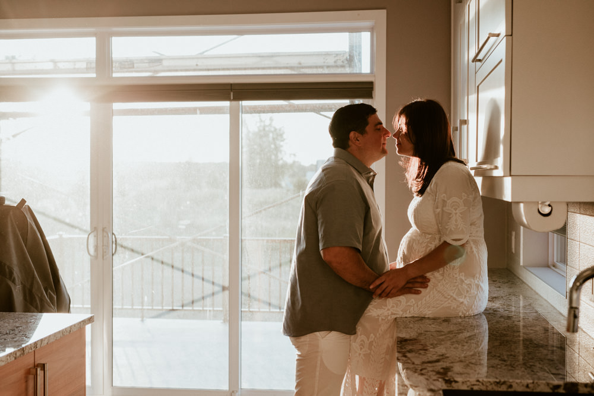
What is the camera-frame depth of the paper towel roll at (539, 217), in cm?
142.7
